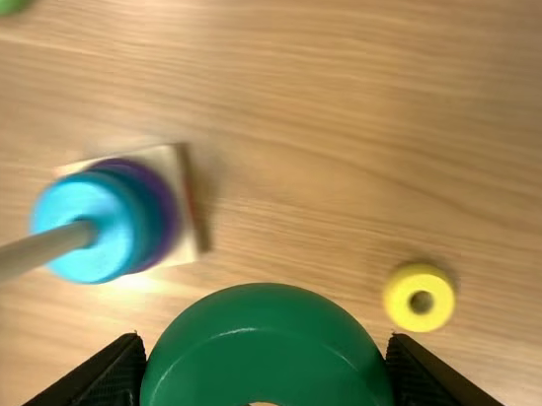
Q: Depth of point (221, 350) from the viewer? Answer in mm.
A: It's roughly 76 mm from the lens.
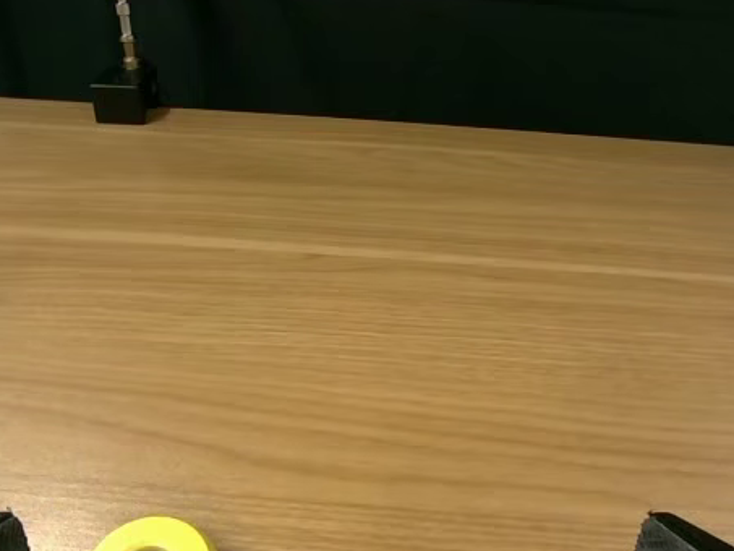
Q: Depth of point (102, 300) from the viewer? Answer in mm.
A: It's roughly 355 mm from the lens.
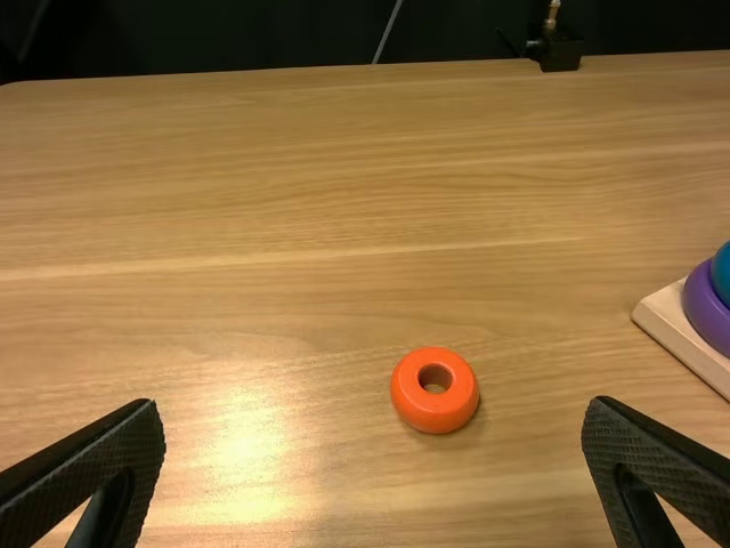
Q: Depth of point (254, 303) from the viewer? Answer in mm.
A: It's roughly 278 mm from the lens.
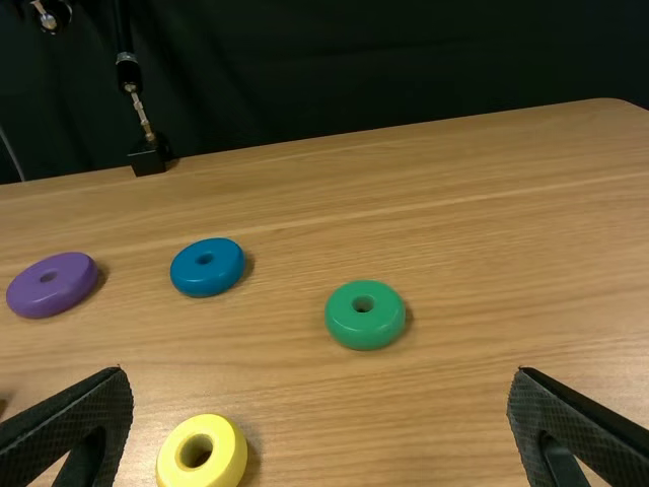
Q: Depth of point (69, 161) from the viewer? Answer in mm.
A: It's roughly 740 mm from the lens.
